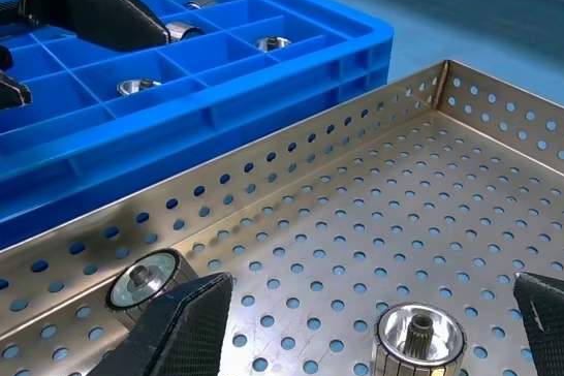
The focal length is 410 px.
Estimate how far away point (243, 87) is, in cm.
21.5
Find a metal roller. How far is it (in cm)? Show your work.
Location: (418, 349)
Opposite edges: (373, 345), (460, 363)
Apparent span = √((460 - 373)² + (363 - 345)²) = 89 px
Real span ≈ 3.3 cm
Depth = focal length × real span / apparent span = 410 × 3.3 / 89 = 15.2 cm
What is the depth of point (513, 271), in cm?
21.5
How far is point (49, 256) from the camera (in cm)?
17.3
